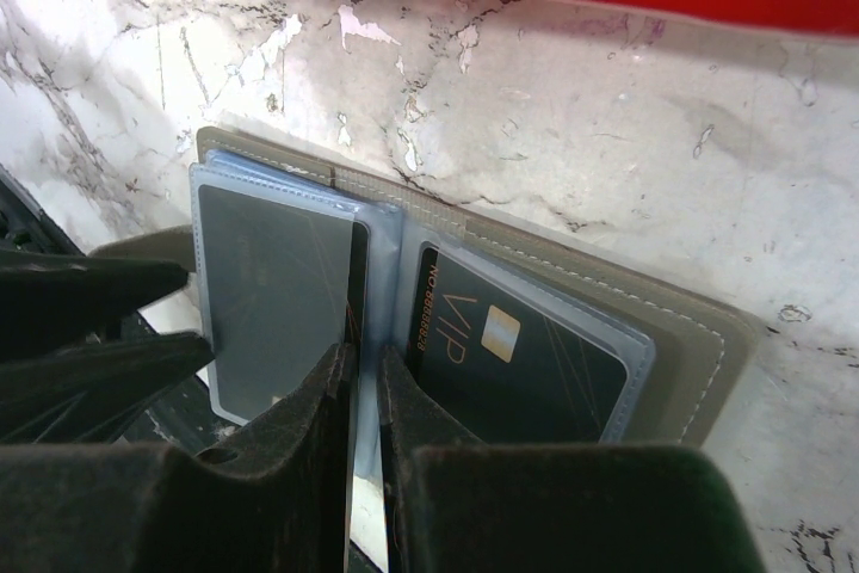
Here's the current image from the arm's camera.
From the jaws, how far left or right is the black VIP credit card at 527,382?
3.7 centimetres right

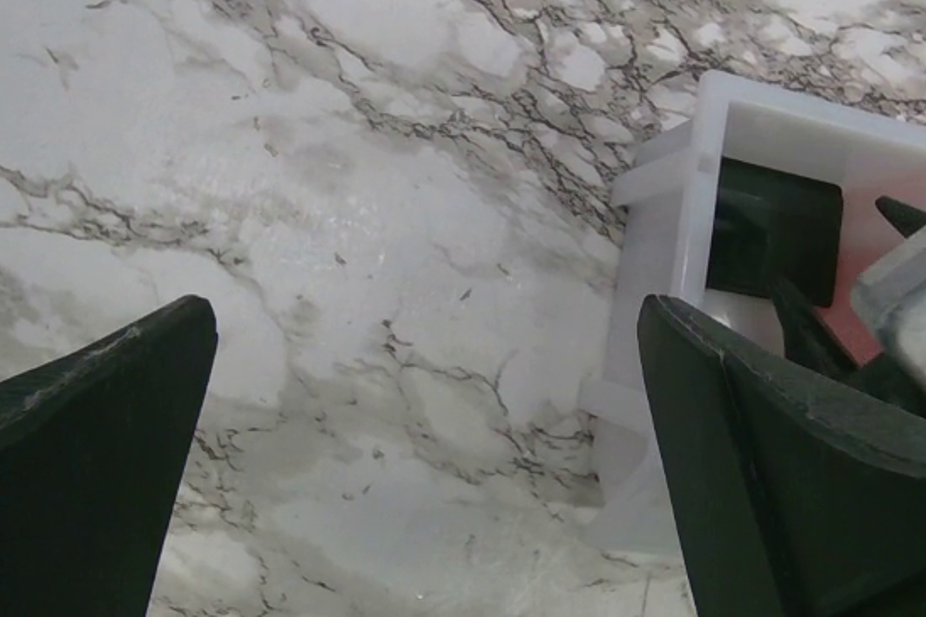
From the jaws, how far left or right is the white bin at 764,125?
12.3 centimetres right

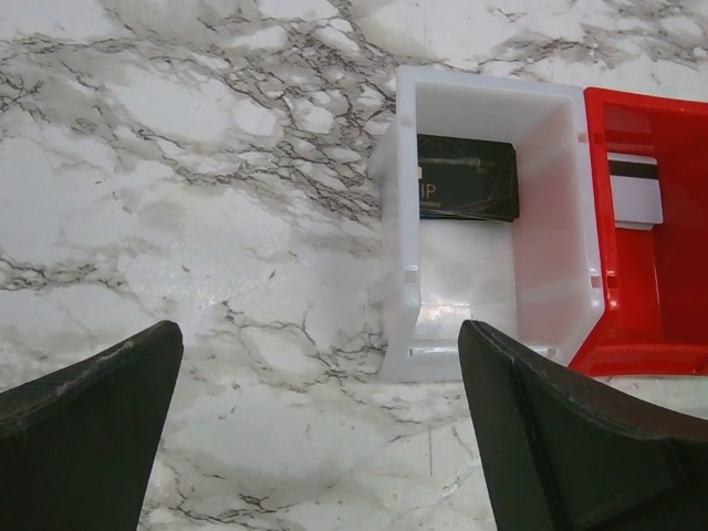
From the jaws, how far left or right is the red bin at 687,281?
25.6 centimetres right

